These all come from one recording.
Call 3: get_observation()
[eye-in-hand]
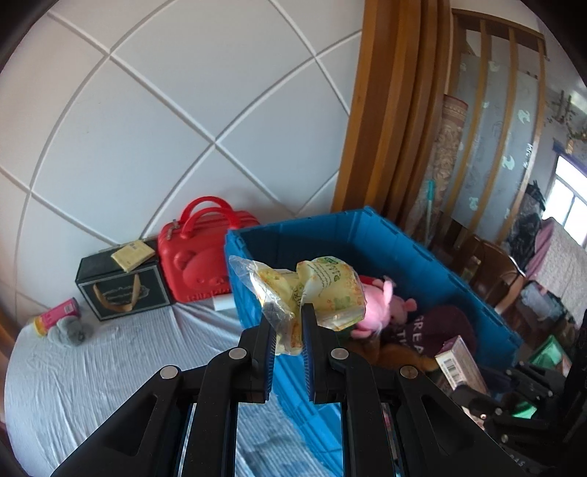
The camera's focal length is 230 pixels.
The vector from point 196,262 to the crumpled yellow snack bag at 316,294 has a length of 0.504 m.
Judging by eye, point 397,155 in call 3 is 0.746 m from the camera.
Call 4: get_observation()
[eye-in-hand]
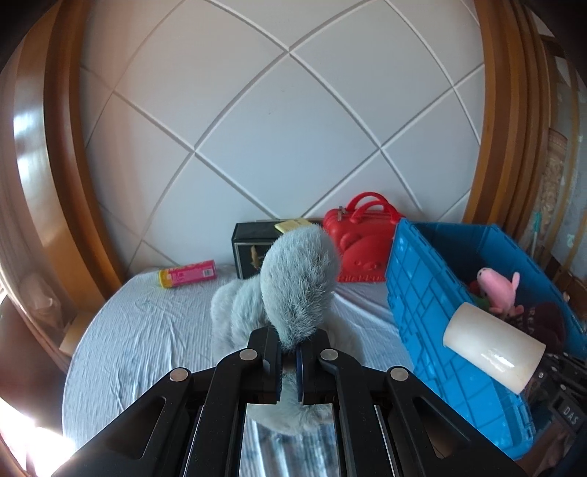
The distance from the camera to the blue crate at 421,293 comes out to 0.413 m.
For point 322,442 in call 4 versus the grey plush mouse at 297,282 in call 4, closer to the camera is the grey plush mouse at 297,282 in call 4.
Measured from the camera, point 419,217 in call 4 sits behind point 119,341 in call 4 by 0.284 m.
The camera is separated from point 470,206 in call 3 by 1.120 m.
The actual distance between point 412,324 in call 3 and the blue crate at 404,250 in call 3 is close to 0.251 m.
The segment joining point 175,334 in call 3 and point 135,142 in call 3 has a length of 0.545 m.
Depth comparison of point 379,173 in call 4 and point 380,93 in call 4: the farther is point 379,173 in call 4.
